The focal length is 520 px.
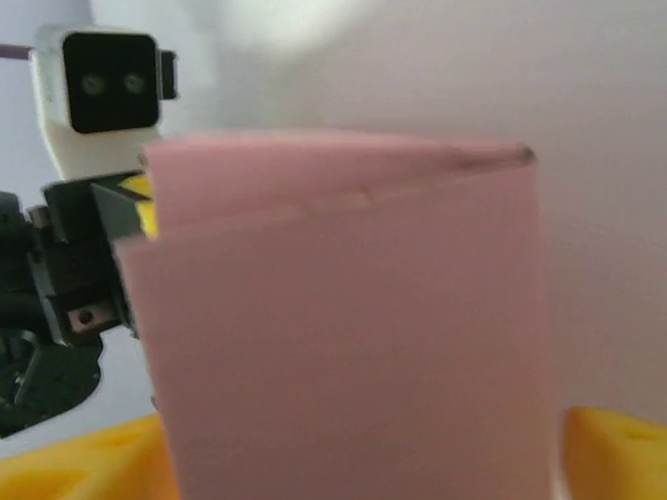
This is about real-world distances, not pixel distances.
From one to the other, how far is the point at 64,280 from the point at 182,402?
0.15m

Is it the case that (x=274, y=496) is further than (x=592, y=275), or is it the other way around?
(x=592, y=275)

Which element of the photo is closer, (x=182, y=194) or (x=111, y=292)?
(x=182, y=194)

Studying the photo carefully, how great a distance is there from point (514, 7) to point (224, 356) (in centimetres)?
9.1

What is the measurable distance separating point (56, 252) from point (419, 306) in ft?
0.56

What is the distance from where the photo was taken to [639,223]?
0.09m

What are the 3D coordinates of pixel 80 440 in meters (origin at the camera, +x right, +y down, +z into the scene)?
(-0.038, 0.029, 0.082)

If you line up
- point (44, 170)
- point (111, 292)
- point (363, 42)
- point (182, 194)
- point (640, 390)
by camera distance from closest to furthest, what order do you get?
point (182, 194) < point (640, 390) < point (363, 42) < point (111, 292) < point (44, 170)

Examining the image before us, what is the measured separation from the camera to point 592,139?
0.10 m

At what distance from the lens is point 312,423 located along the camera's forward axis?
2.93 inches

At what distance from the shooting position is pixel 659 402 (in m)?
0.10

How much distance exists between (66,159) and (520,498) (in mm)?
204

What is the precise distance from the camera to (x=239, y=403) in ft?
0.24

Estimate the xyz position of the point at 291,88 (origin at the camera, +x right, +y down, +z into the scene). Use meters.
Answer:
(-0.016, -0.064, 0.205)

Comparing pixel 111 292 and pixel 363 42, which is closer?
pixel 363 42

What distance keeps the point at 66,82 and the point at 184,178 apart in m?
0.16

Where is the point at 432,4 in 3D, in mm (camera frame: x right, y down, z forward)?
(25, -62, 128)

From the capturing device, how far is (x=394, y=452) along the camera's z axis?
0.255 ft

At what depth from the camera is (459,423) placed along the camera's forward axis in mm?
79

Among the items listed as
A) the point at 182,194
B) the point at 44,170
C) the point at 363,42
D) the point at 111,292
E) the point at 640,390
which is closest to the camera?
the point at 182,194

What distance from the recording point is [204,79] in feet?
0.96

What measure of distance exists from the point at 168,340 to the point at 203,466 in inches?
0.72

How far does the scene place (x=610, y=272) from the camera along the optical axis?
0.10 meters
